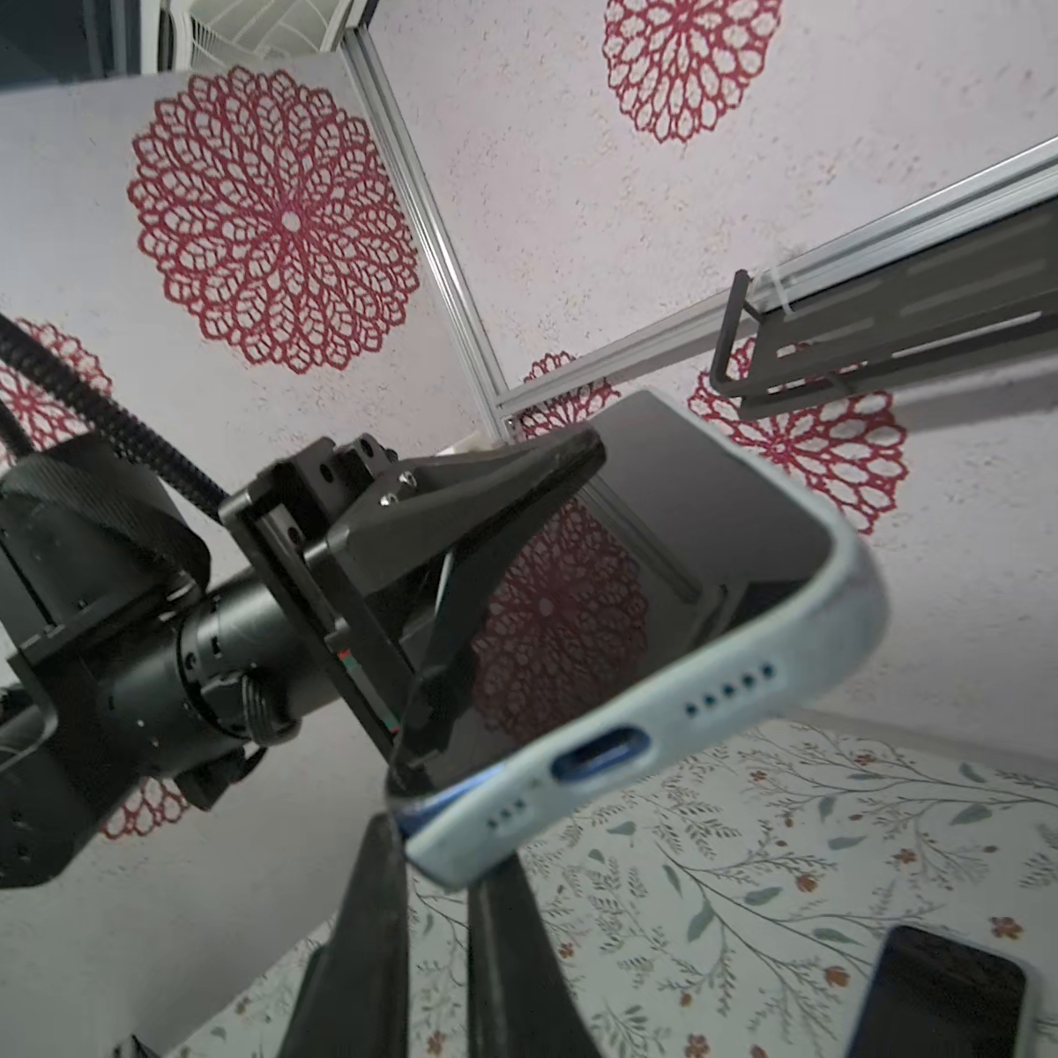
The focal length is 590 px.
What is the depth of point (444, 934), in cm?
58.1
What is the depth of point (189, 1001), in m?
0.67
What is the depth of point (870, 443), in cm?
52.0
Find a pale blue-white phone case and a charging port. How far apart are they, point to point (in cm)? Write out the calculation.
Pale blue-white phone case: pixel (747, 697), depth ≈ 6.9 cm
Charging port: pixel (597, 750), depth ≈ 7.6 cm
Difference in the image plane ≈ 1.8 cm
Depth difference = 7.6 - 6.9 = 0.7 cm
Distance = sqrt(difference in the image plane^2 + depth difference^2) = sqrt(1.8^2 + 0.7^2) = 1.9 cm
